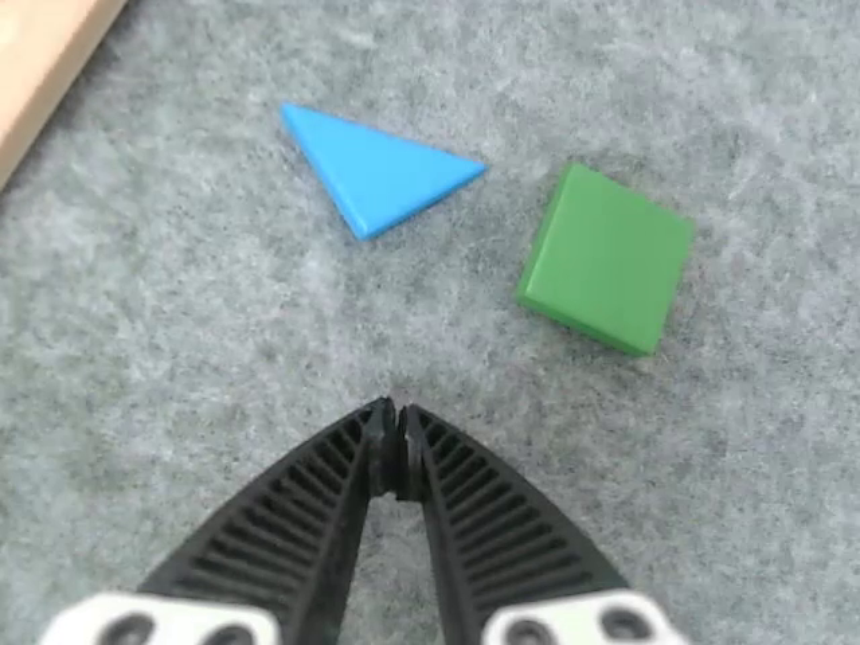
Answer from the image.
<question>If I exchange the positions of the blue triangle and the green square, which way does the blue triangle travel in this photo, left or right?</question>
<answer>right</answer>
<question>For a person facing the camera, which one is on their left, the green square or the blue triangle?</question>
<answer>the green square</answer>
